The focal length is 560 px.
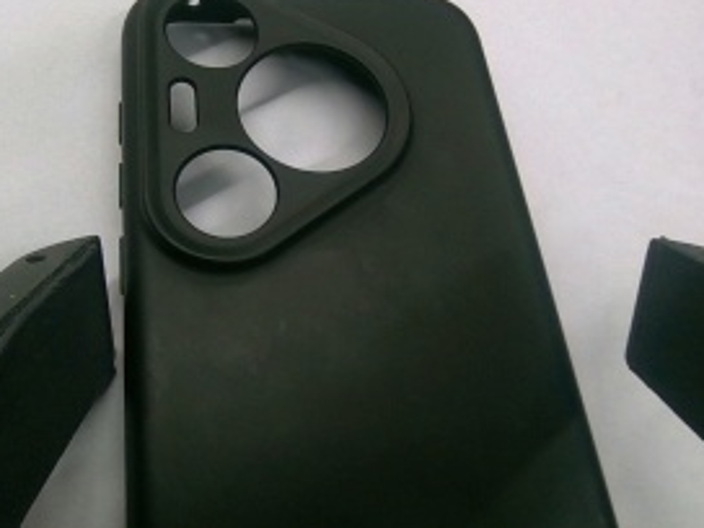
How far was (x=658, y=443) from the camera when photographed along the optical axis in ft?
0.374

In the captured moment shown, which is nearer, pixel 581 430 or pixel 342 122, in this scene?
pixel 581 430

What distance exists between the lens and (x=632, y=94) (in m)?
0.147

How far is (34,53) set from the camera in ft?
0.367

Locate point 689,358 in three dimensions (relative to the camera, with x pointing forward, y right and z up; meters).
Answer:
(0.088, 0.050, -0.014)

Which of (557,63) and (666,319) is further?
(557,63)

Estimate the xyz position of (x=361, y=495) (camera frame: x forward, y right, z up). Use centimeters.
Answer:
(8.8, 0.1, -3.6)

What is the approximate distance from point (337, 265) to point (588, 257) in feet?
0.196

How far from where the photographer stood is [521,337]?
0.103 metres

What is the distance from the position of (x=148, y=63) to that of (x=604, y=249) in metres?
0.103

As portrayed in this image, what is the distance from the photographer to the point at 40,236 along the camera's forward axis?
9.9 centimetres

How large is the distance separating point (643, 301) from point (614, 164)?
0.053m

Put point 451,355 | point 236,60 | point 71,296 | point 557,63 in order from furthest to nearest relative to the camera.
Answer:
point 557,63
point 236,60
point 451,355
point 71,296

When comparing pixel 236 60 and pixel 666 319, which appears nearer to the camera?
pixel 666 319

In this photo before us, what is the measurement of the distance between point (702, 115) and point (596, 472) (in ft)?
0.335

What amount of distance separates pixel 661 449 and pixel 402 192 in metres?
0.071

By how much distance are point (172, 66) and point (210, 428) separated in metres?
0.068

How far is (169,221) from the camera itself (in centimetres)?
9.5

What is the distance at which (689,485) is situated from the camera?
11.2 cm

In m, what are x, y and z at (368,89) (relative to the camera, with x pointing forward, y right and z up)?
(0.123, 0.003, 0.038)

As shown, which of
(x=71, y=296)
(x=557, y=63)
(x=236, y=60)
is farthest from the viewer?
(x=557, y=63)

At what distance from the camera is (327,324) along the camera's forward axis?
0.315ft

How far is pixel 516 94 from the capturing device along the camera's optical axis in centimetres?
13.8
